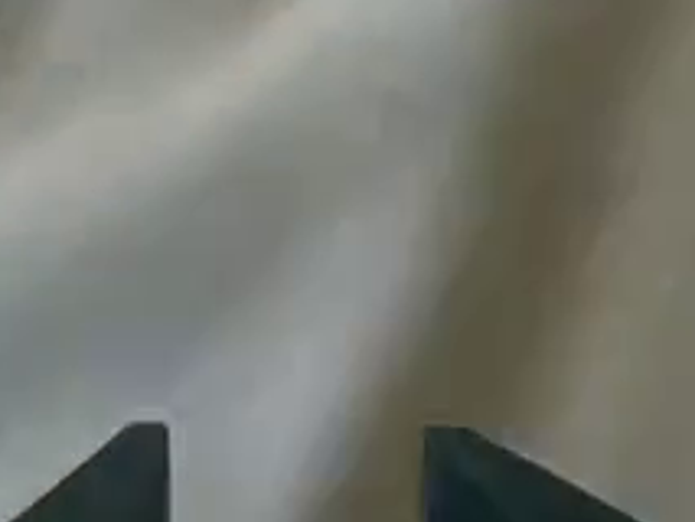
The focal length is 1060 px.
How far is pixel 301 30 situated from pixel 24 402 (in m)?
0.07

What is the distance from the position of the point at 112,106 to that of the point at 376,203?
45 millimetres

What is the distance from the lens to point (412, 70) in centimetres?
17.2

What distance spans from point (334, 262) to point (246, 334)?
0.02m

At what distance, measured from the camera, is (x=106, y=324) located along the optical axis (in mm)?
159

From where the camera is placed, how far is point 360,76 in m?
0.17

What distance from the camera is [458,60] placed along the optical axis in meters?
0.17

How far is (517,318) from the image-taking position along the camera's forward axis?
16.7 cm

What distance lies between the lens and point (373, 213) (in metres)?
0.17

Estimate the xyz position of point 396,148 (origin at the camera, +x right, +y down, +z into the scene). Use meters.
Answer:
(0.007, -0.017, 0.169)

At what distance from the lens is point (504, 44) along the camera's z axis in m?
0.17

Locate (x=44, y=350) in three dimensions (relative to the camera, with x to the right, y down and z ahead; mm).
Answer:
(-47, 14, 157)

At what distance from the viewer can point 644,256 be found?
0.572 feet

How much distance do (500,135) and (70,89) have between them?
69 mm

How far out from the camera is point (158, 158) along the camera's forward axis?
164mm

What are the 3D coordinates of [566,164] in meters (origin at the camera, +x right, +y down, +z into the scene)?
(0.034, -0.015, 0.175)
